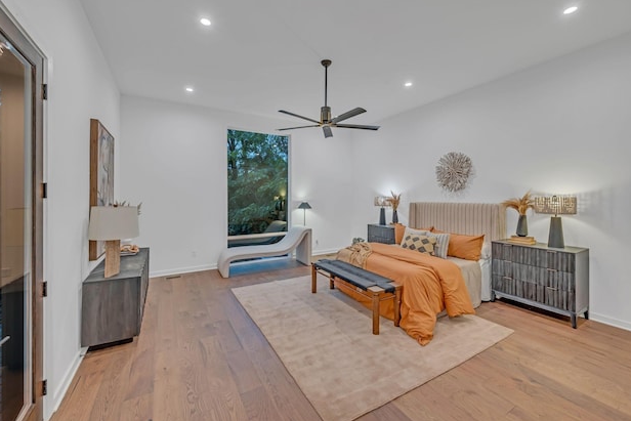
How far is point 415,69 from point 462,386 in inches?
145

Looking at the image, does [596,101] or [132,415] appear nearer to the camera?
[132,415]

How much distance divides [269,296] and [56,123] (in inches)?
116

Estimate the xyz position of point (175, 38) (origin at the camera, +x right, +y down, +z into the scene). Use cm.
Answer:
(-154, -190, 306)

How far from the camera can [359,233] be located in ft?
23.1

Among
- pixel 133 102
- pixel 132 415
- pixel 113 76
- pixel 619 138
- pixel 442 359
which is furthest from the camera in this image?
pixel 133 102

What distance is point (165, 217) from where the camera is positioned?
5045 mm

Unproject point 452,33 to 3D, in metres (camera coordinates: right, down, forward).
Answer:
(1.46, -1.89, 2.93)

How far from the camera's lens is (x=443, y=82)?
4208 mm

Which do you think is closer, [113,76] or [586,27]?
[586,27]

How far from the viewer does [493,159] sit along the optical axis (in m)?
4.19

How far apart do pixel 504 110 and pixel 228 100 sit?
4.47 m

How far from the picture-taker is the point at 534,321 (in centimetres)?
319

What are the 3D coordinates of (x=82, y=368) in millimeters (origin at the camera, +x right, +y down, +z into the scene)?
(-1958, 1326, 2343)

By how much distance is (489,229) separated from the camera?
4.11 metres

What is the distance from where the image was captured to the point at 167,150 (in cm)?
506

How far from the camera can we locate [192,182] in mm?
5278

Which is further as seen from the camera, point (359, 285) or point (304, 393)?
point (359, 285)

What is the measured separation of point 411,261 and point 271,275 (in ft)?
8.52

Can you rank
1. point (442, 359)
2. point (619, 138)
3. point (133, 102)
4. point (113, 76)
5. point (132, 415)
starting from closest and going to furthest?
point (132, 415) < point (442, 359) < point (619, 138) < point (113, 76) < point (133, 102)

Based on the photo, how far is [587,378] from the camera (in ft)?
7.11

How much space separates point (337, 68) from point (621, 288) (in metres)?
4.21

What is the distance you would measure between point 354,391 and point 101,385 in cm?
192
